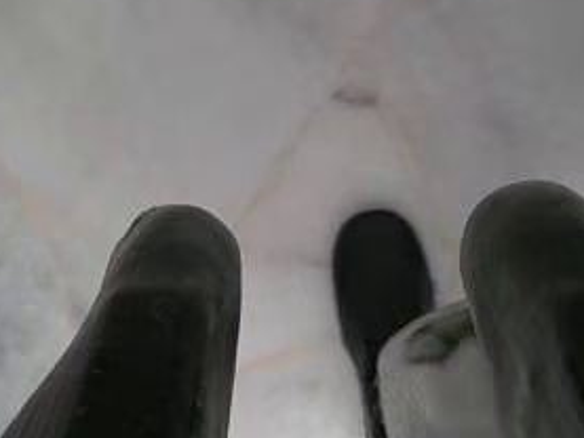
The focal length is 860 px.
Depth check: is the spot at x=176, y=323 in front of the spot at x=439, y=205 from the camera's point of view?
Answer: yes
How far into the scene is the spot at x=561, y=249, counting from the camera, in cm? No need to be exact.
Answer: 8
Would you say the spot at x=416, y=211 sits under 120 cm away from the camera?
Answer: yes
